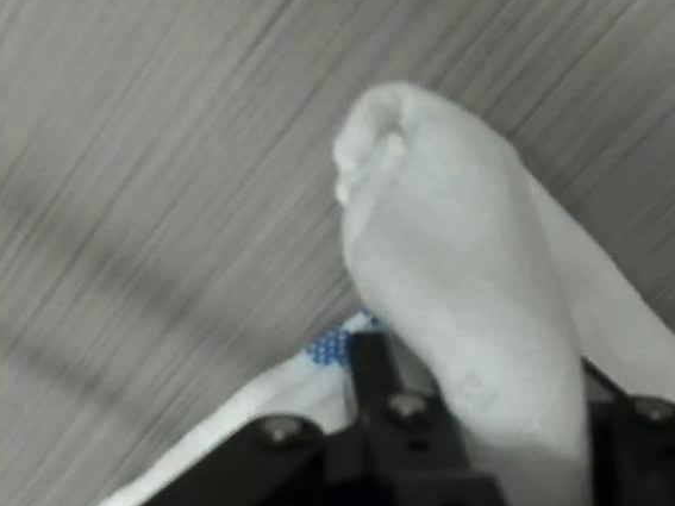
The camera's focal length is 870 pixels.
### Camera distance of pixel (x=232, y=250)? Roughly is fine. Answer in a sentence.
The z-distance from the camera to pixel (x=232, y=250) is 0.17 metres.

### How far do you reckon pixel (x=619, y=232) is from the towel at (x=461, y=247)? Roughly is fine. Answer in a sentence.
The straight-line distance between pixel (x=619, y=232) and the towel at (x=461, y=247) is 0.04 metres.

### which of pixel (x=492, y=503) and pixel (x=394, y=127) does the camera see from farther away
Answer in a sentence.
In terms of distance to the camera, between pixel (x=492, y=503) and pixel (x=394, y=127) the larger belongs to pixel (x=394, y=127).

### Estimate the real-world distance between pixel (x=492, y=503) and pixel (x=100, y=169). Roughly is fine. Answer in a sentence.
Pixel (x=100, y=169) lies at a distance from pixel (x=492, y=503) of about 0.10 metres.

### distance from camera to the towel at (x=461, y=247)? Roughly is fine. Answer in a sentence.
From the lens, the towel at (x=461, y=247) is about 0.14 metres away.

